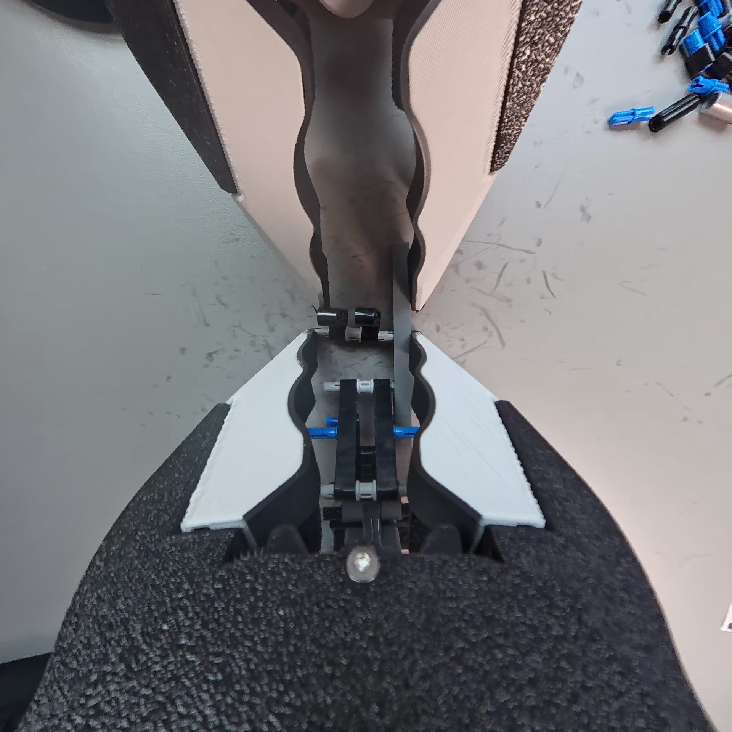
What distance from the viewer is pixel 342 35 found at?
0.132 meters

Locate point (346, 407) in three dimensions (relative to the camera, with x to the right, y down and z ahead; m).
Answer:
(-0.009, 0.019, 0.138)

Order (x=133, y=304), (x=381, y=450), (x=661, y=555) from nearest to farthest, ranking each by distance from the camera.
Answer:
(x=381, y=450) < (x=133, y=304) < (x=661, y=555)

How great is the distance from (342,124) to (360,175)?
0.073 feet

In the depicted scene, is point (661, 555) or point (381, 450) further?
point (661, 555)

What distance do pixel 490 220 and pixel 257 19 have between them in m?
0.116

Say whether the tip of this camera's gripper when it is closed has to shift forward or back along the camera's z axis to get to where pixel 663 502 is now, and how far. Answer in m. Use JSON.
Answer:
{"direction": "forward", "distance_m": 0.020}

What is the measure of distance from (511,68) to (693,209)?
142mm

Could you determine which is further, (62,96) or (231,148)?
(62,96)

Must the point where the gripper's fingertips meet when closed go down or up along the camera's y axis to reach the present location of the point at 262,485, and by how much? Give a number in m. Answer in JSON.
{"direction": "down", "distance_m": 0.041}

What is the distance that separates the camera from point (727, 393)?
0.532 ft

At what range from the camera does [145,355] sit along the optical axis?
0.156 m

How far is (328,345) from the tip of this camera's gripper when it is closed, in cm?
2.0

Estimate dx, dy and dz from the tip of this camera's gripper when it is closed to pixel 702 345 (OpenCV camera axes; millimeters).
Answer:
(173, 4, 5)

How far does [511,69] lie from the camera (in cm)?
7.3

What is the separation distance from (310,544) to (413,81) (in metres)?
0.198

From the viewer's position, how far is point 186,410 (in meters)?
0.161

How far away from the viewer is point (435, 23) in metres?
0.067

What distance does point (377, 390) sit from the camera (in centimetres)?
14.3

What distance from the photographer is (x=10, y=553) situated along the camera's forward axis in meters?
0.173

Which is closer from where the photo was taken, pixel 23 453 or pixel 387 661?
pixel 387 661

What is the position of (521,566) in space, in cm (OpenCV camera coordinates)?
(2.8, 3.6, 5.5)

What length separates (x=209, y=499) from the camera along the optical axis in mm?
66

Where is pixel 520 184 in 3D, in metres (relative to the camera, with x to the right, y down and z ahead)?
(0.073, -0.085, 0.144)

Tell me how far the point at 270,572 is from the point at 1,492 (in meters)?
0.218

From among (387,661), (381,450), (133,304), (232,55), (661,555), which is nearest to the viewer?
(387,661)

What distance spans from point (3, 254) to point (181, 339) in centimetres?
8.9
